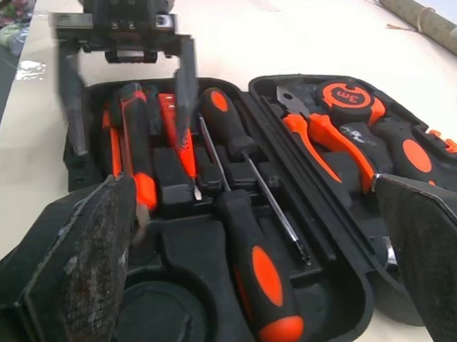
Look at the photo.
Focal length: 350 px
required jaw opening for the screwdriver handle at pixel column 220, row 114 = 26 millimetres
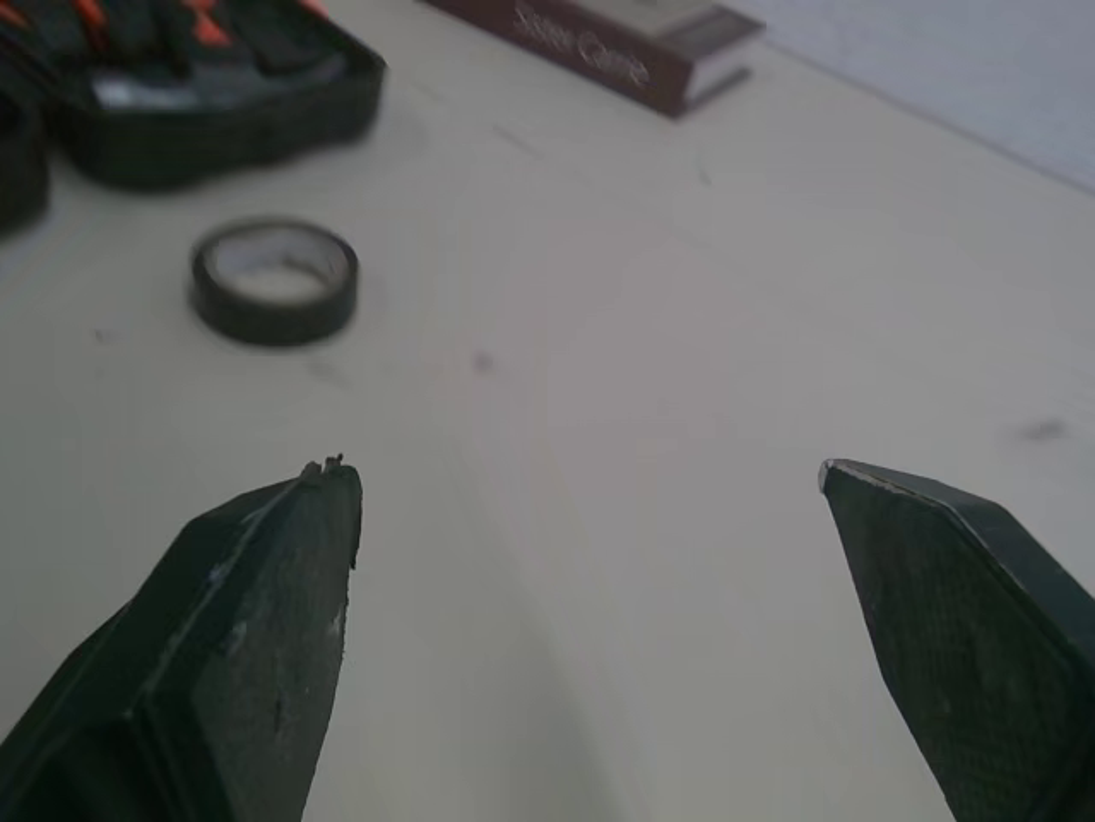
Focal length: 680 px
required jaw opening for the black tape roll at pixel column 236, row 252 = 51 millimetres
